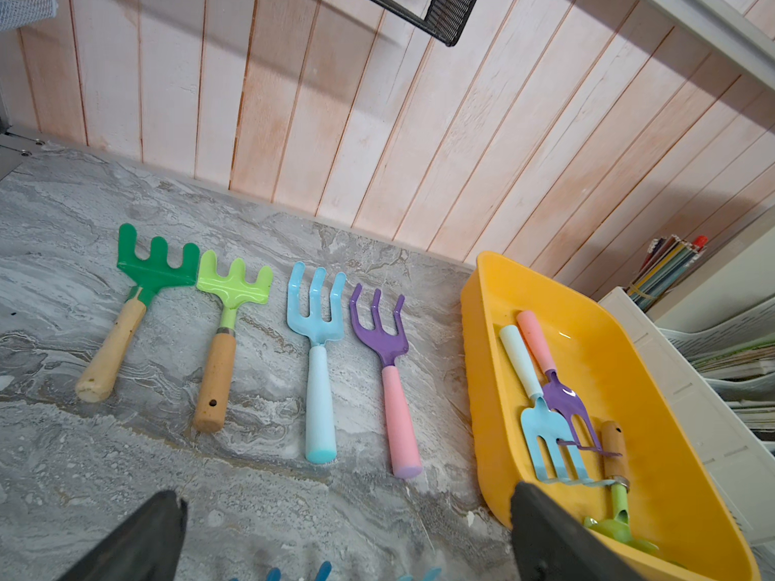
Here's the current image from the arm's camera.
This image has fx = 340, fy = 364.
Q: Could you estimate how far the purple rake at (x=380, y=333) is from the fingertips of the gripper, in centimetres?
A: 30.9 cm
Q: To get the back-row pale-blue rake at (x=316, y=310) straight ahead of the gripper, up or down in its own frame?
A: down
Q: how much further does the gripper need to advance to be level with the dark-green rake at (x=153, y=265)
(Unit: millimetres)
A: 254 mm
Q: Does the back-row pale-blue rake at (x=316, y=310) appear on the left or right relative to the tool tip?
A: left
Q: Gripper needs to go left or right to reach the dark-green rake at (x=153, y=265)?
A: left
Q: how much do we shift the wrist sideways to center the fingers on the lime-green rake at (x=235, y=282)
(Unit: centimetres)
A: left: 11.3 cm
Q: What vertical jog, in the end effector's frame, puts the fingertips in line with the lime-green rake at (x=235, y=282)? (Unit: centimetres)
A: down: 5.1 cm
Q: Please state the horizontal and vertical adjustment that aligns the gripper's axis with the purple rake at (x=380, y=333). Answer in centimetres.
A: right: 4.1 cm; down: 12.0 cm
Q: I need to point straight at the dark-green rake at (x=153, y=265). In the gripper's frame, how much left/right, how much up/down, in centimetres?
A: left: 18.7 cm; down: 2.9 cm
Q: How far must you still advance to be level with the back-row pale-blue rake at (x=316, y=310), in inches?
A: 11.0 in
